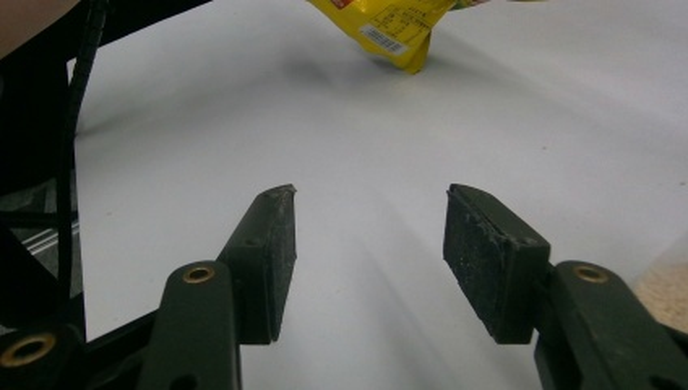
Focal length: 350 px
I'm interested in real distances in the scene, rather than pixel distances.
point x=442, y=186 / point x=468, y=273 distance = 104 mm
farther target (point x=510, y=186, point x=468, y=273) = point x=510, y=186
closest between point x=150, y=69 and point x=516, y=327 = point x=516, y=327
